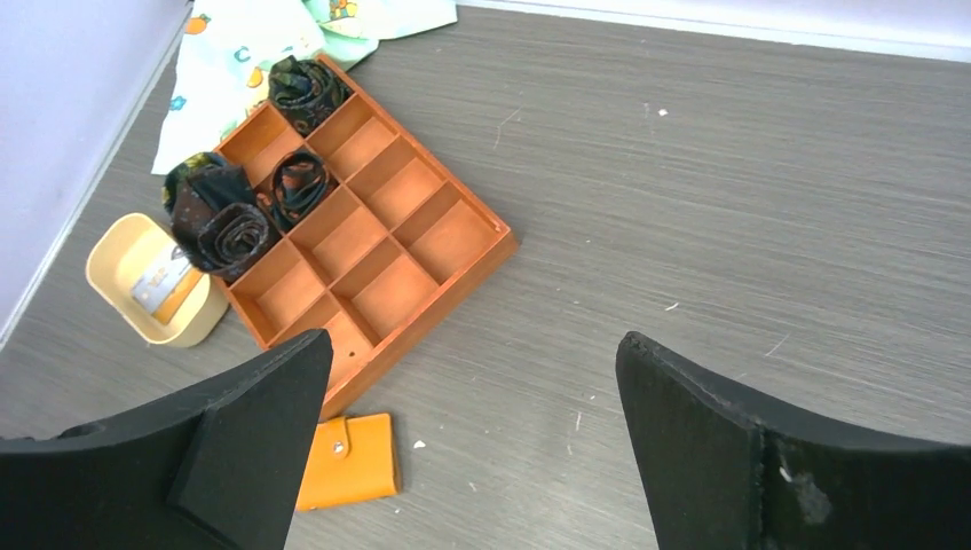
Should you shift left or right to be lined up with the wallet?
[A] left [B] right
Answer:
A
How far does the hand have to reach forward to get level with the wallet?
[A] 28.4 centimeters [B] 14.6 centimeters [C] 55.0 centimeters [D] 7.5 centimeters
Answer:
D
